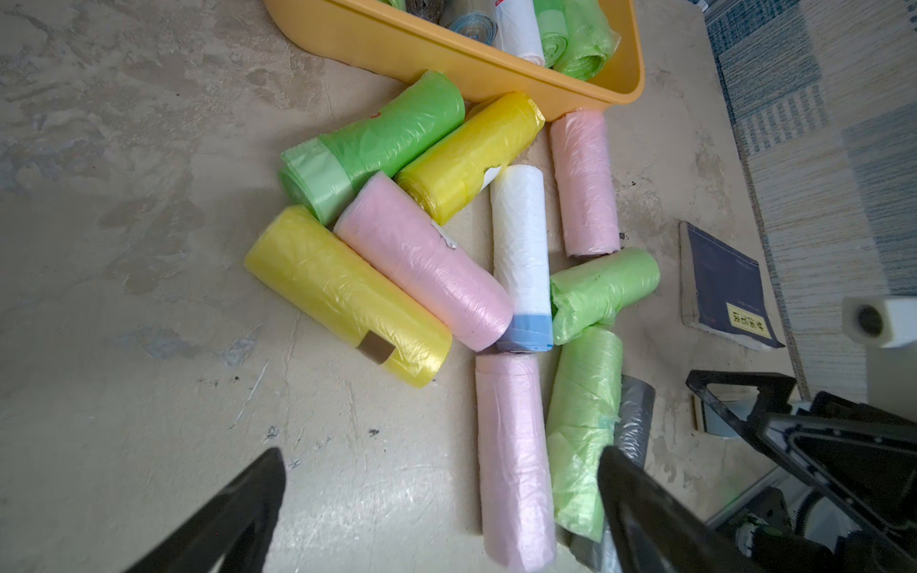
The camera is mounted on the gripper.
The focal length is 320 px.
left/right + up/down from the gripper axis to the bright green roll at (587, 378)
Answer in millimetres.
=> Shift 117 millimetres right and 96 millimetres down.
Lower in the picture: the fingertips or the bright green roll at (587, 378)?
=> In the picture, the fingertips appear lower than the bright green roll at (587, 378).
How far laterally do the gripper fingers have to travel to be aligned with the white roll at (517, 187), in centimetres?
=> That's 6.2 centimetres right.
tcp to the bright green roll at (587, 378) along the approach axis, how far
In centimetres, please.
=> About 13.3 centimetres, forward only.
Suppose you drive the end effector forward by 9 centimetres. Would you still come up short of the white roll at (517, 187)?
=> Yes.
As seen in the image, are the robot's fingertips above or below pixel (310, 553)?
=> The robot's fingertips appear above pixel (310, 553) in the image.
